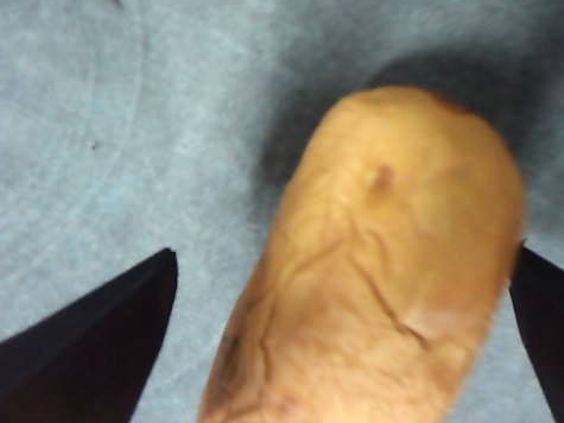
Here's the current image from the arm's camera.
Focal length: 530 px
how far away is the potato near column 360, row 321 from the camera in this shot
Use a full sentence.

Along the camera's viewing axis, the potato is 0.095 m out.

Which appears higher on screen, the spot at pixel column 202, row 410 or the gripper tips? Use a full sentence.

The gripper tips are higher in the photo.

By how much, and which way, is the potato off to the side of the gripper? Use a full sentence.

Centering the tool tip on the potato calls for a sideways translation of 0.002 m right.

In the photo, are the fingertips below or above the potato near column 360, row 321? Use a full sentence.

The fingertips appear above the potato near column 360, row 321 in the photo.

